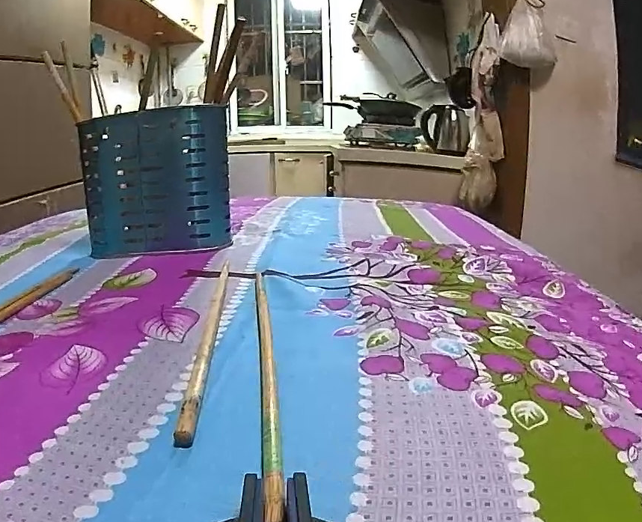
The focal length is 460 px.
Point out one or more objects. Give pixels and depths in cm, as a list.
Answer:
- green-banded chopstick [266, 383]: 18.5 cm
- blue slotted utensil holder [158, 188]: 41.4 cm

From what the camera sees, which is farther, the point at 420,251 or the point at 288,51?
the point at 288,51

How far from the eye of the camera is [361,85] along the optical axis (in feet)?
11.167

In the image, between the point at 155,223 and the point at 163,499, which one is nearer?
the point at 163,499

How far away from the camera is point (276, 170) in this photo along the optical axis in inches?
122.45

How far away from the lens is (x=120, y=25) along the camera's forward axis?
2.466 metres

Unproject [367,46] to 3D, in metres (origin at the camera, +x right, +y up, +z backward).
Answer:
(0.369, 1.592, -3.127)

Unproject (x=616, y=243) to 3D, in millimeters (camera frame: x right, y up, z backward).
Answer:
(1075, 126, -1435)

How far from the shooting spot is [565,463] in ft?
0.454

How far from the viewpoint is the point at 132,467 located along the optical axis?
0.133 m

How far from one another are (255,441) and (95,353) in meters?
0.118

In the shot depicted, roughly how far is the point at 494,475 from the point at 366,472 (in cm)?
4.4

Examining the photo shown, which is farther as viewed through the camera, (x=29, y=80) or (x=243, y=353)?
(x=29, y=80)

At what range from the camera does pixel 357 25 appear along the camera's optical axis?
9.182 ft

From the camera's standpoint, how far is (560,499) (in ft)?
0.394

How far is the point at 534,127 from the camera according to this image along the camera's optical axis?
4.376 ft

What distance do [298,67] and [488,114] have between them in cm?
245.0

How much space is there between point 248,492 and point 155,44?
11.482 feet
